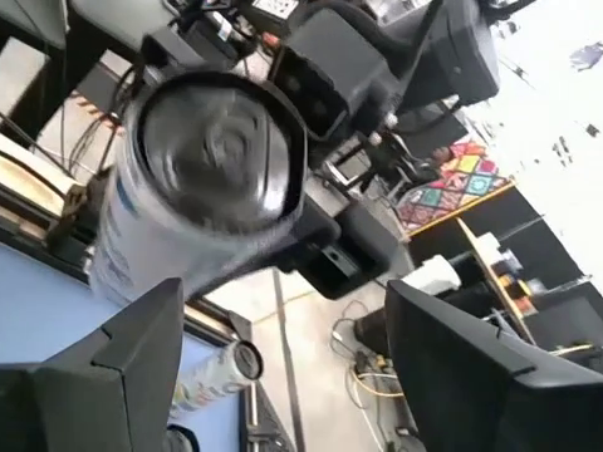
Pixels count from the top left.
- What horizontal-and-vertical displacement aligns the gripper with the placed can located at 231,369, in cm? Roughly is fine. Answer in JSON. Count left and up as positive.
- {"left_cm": 4, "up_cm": -29}
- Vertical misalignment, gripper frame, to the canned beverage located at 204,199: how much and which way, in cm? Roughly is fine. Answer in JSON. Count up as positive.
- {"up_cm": 2}
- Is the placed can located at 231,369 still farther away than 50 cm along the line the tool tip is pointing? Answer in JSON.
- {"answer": false}
